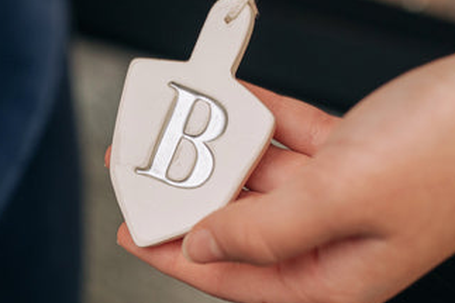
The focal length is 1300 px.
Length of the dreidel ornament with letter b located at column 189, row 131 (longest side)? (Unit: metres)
0.091

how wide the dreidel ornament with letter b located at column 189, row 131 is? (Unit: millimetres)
52

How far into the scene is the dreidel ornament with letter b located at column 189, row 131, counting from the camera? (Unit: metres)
0.454

